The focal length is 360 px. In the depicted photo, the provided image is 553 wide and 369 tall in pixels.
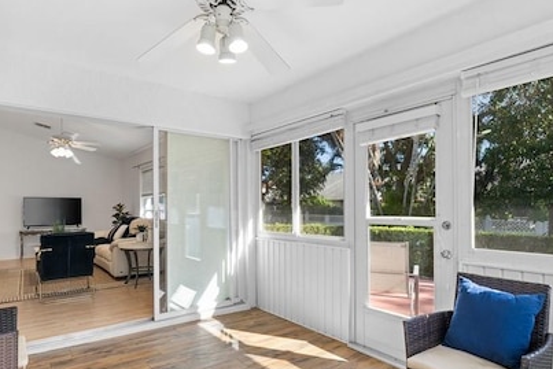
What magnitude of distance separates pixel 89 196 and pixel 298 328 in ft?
24.5

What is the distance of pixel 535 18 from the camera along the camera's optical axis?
2077 millimetres

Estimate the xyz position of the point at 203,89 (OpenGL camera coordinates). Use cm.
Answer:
(-80, 102, -403)

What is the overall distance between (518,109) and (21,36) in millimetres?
3559

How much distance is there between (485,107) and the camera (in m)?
2.34

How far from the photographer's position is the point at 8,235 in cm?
793

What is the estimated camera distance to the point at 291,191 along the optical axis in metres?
4.00

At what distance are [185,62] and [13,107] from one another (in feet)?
4.94

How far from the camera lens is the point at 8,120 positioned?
712 cm

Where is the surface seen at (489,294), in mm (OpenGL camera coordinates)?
(1131, -591, -1826)

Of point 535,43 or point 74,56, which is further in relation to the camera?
point 74,56

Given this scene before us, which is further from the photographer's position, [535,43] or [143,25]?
[143,25]

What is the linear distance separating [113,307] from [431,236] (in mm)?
3710

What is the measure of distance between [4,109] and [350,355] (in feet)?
12.1

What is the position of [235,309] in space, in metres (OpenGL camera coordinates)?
(-0.50, -1.53, -4.21)

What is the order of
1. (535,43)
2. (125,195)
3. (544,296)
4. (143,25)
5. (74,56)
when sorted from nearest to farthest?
(544,296)
(535,43)
(143,25)
(74,56)
(125,195)

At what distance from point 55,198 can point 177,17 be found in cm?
756

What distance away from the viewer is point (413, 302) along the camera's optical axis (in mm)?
2707

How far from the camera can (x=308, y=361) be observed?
2.76 m

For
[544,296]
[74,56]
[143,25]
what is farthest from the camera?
[74,56]

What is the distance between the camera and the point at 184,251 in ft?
13.1

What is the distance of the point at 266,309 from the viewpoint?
416 cm

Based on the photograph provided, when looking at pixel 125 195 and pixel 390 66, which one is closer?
pixel 390 66
